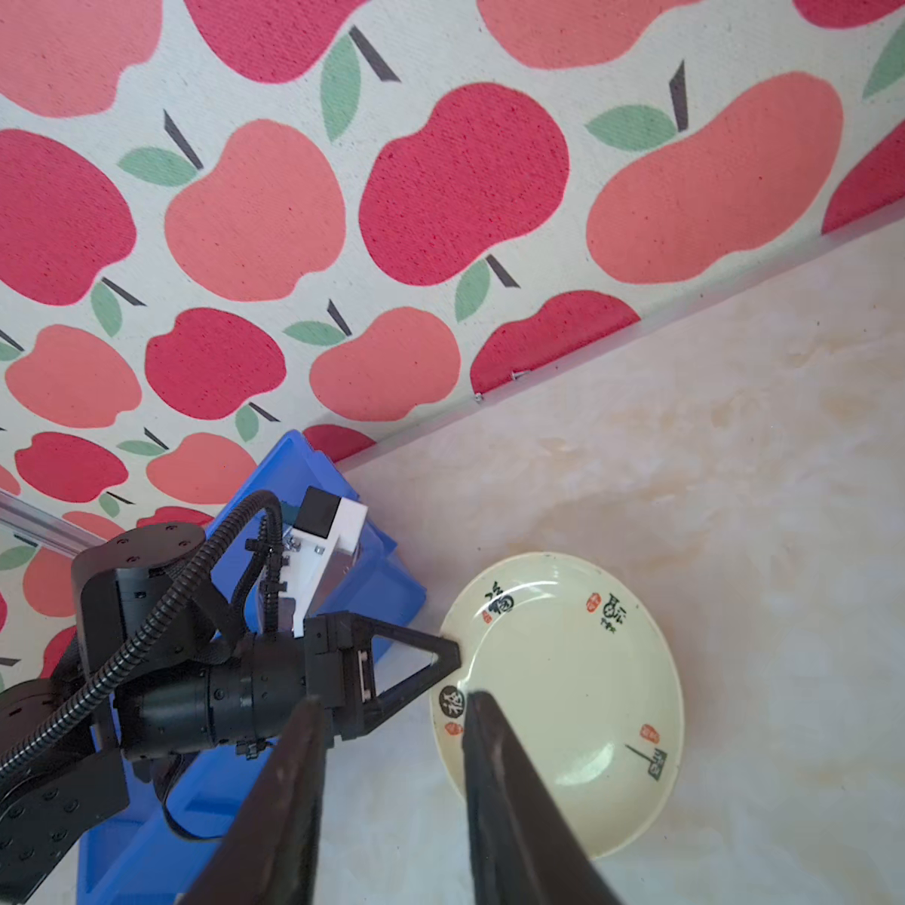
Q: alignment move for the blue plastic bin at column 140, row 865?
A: 19.0 cm left and 36.3 cm down, roughly.
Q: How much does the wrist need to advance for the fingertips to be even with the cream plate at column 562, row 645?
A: Still 16.7 cm.
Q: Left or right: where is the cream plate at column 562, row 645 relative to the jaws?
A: Going by the photo, right.
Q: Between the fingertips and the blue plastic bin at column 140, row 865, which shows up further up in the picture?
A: The fingertips are further up in the picture.
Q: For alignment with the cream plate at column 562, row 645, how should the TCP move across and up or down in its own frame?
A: You'd move 11.1 cm right and 17.0 cm down.
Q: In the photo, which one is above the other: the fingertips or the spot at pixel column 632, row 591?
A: The spot at pixel column 632, row 591 appears above the fingertips in the photo.
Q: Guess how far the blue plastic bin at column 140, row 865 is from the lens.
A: 38.6 cm.
